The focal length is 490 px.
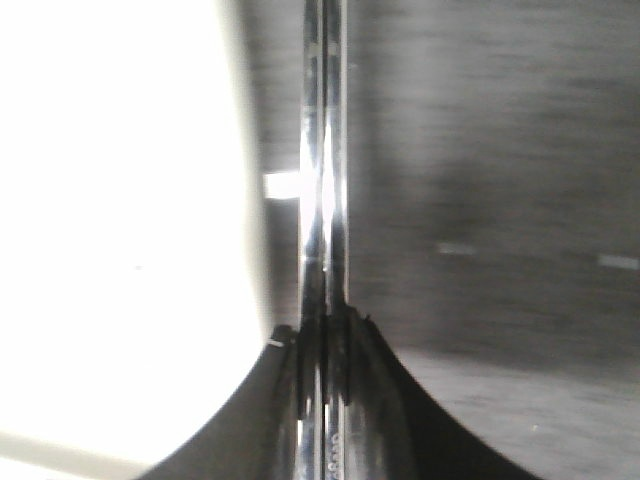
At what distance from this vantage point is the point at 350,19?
0.120 meters

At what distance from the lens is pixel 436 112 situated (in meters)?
0.123

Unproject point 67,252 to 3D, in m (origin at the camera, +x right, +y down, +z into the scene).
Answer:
(-0.078, 0.008, 0.155)

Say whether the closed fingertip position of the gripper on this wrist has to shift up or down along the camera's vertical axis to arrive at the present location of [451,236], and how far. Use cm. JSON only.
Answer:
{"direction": "up", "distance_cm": 3.0}

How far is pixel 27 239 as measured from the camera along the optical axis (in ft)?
0.511

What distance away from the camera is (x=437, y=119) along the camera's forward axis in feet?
0.406

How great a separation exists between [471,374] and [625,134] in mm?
74

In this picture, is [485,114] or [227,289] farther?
[227,289]

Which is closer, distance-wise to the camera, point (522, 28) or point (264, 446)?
point (264, 446)

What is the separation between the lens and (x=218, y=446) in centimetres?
6.8

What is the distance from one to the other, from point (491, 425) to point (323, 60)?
114 mm

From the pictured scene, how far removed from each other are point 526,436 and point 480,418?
0.54 inches

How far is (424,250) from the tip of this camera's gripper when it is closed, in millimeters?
41

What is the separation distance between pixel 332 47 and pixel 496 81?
4.0 cm

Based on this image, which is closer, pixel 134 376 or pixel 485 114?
pixel 485 114

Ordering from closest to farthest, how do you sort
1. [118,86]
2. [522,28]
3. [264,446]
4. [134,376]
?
[264,446]
[522,28]
[118,86]
[134,376]

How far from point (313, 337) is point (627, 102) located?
0.090m

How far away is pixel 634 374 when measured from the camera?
13.3 centimetres

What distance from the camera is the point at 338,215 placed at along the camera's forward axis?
0.444 feet

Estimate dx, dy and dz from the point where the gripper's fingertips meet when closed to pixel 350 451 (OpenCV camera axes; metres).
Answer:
(0.006, 0.026, 0.013)

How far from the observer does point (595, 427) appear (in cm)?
13.9

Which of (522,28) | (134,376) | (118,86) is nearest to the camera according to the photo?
(522,28)

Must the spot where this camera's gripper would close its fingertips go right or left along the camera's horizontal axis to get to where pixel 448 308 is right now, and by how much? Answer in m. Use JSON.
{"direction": "right", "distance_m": 0.034}

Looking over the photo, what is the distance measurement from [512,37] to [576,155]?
32 millimetres

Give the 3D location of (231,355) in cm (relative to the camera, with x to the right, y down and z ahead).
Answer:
(-2.7, 4.0, 15.4)

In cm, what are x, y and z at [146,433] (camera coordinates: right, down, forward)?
(-5.9, 7.1, 17.1)

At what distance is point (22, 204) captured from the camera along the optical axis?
15.2 centimetres
